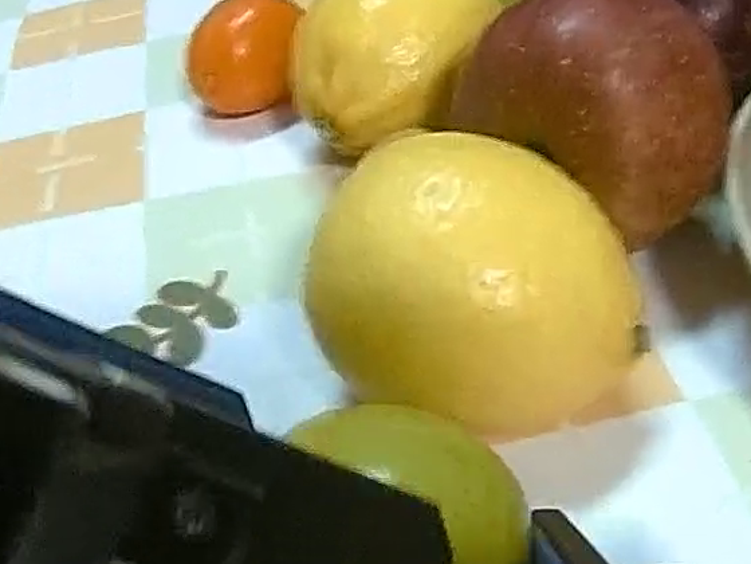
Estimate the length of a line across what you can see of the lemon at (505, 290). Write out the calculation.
True size ≈ 6.2 cm
Edge pixels: (314, 238), (637, 326)
Size in pixels = √((637 - 314)² + (326 - 238)²) = 335 px
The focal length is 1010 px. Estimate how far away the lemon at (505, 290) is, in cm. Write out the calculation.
Distance = focal length × true size / size in pixels = 1010 × 6.2 / 335 = 18.7 cm
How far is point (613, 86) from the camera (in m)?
0.196
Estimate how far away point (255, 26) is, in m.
0.294
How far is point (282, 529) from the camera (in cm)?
10.2
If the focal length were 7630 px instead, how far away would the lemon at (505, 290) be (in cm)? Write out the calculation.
Distance = focal length × true size / size in pixels = 7630 × 6.2 / 335 = 141.2 cm
